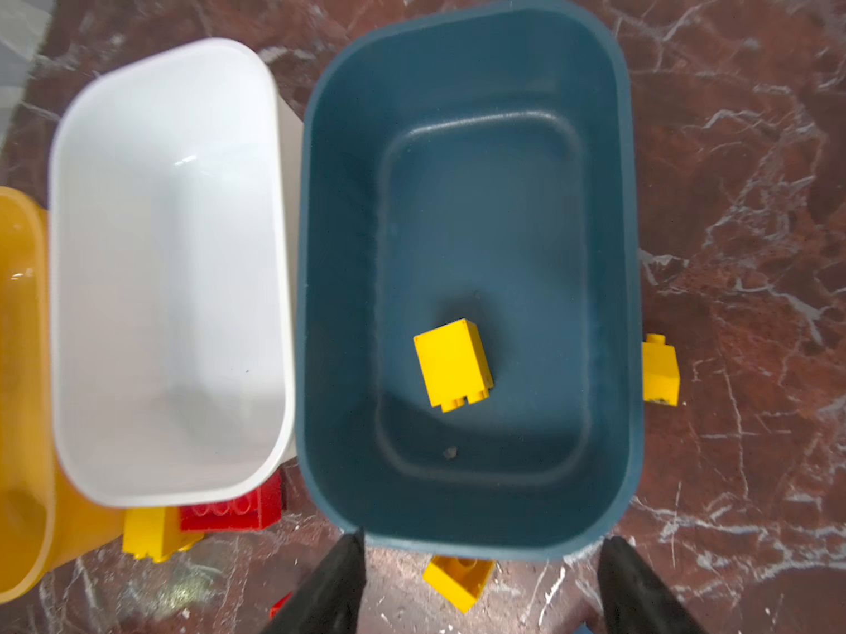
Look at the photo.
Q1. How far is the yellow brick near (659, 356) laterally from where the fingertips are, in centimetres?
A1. right by 9.9 cm

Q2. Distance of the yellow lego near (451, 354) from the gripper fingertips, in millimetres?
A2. 122 mm

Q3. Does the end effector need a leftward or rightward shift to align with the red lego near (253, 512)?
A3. left

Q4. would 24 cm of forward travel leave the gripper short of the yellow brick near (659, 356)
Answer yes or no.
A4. no

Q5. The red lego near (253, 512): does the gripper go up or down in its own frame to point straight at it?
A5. down

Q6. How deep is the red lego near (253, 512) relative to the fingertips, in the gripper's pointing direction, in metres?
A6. 0.112 m

